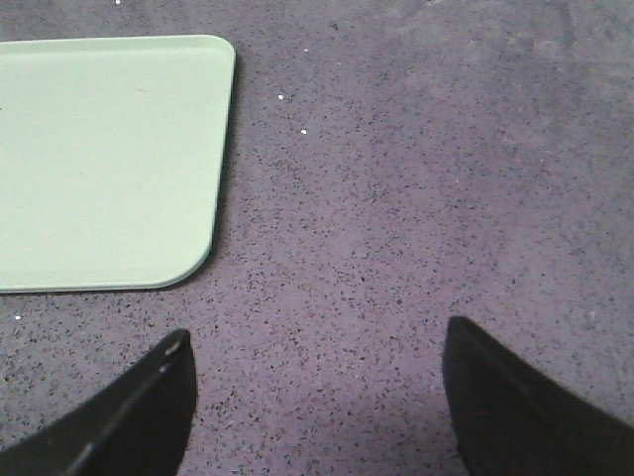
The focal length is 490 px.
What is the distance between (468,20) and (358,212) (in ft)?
0.864

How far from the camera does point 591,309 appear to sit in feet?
0.971

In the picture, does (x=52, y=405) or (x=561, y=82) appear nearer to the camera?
(x=52, y=405)

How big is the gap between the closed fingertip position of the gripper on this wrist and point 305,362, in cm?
17.2

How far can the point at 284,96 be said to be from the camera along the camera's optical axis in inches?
16.63

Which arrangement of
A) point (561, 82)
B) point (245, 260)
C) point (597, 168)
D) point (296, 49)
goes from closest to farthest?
point (245, 260) → point (597, 168) → point (561, 82) → point (296, 49)

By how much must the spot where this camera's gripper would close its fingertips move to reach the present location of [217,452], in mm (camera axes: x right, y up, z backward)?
(-53, -86, -139)

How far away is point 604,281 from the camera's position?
30.7 cm

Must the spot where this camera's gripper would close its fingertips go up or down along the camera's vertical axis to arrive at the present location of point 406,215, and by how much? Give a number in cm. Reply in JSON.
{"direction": "up", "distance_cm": 4.0}

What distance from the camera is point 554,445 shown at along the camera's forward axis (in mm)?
66

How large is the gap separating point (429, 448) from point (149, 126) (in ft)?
1.028

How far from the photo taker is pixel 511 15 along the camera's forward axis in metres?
0.483

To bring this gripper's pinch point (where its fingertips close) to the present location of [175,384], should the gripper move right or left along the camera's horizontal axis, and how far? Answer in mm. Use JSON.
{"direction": "left", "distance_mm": 30}

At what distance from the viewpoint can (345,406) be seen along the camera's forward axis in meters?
0.267

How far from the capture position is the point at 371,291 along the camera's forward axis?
0.308 meters

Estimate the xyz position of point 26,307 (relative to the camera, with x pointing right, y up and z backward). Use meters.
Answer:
(-0.180, -0.051, -0.308)

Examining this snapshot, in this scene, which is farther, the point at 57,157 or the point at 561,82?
the point at 561,82

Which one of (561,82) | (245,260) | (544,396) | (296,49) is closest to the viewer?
(544,396)

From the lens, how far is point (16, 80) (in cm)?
44.1

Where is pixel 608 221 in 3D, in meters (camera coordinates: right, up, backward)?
(0.200, 0.003, -0.333)

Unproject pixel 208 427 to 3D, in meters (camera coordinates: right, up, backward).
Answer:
(-0.057, -0.108, -0.263)

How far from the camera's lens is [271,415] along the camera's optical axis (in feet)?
0.872

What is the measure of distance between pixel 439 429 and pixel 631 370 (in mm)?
115

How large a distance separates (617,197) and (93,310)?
360mm

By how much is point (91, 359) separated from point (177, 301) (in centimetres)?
5.7

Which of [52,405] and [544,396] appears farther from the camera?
[52,405]

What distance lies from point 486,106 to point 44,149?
14.08 inches
